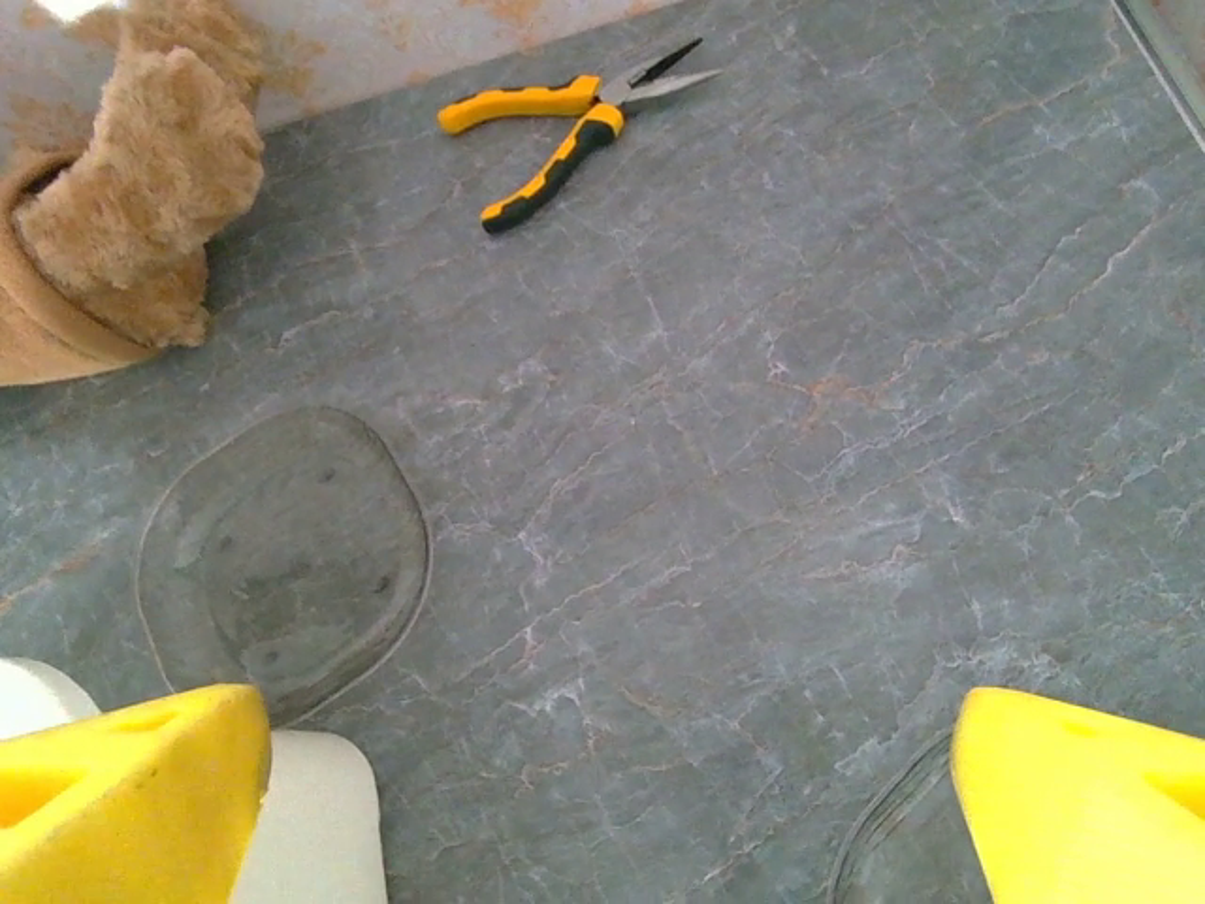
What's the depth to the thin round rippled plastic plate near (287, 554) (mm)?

The depth is 362 mm.

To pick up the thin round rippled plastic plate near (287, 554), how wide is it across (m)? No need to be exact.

About 0.15 m.

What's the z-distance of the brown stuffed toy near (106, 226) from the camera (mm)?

The brown stuffed toy near (106, 226) sits about 327 mm away.

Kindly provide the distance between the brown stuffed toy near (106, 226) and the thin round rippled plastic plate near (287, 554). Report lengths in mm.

Straight line: 170 mm.

